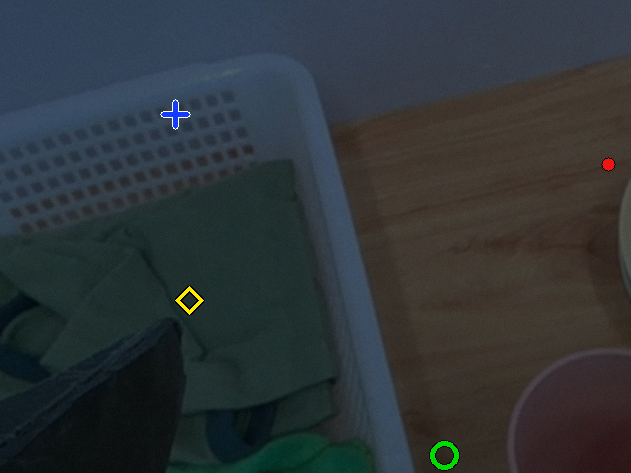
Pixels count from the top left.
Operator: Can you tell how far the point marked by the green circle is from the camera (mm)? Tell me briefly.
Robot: Approximately 461 millimetres.
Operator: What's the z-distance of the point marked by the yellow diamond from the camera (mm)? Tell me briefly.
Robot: Roughly 492 millimetres.
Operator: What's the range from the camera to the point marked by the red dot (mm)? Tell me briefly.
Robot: About 544 millimetres.
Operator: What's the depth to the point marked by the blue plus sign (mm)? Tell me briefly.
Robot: It's roughly 536 millimetres from the lens.
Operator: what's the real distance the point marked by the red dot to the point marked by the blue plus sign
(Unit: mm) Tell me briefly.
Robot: About 286 millimetres.
